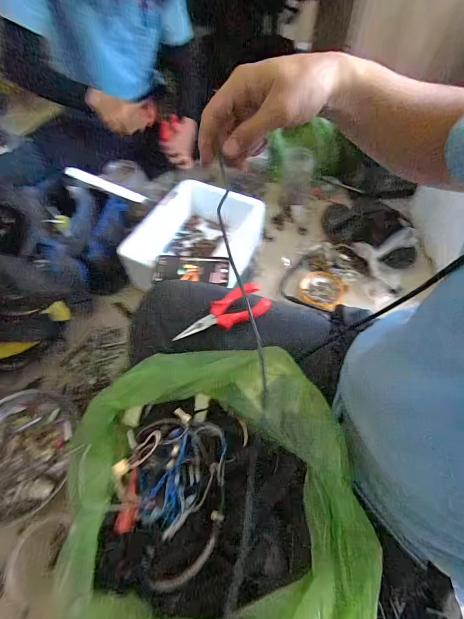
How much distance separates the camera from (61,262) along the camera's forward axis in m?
0.678

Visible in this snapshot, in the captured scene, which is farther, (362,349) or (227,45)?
(227,45)

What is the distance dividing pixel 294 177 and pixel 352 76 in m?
0.692

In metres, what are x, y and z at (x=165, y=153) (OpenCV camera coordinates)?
(-0.185, -0.434, 0.881)

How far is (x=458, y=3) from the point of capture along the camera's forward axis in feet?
3.351

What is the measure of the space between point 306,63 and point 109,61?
0.927 m

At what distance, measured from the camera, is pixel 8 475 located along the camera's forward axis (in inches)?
20.89

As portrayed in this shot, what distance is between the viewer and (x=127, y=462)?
388 mm

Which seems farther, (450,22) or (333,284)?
(450,22)

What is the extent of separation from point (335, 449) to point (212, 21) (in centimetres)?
113.8

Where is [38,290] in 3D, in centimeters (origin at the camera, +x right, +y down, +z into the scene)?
(-40.1, -4.0, 65.6)

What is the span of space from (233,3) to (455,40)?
853mm

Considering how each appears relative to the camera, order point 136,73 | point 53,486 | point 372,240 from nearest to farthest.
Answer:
point 53,486 < point 372,240 < point 136,73

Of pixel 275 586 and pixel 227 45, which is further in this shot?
pixel 227 45

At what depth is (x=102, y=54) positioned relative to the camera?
92.2 centimetres

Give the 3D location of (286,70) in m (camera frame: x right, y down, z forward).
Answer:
(0.050, -0.221, 0.293)

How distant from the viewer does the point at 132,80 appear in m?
1.017

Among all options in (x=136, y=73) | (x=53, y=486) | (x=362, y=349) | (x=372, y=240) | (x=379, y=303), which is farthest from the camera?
(x=136, y=73)

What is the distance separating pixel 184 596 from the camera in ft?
1.074

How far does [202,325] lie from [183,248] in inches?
15.32

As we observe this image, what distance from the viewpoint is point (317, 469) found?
13.83 inches

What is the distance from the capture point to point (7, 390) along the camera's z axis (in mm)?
666

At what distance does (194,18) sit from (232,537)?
118.2 centimetres
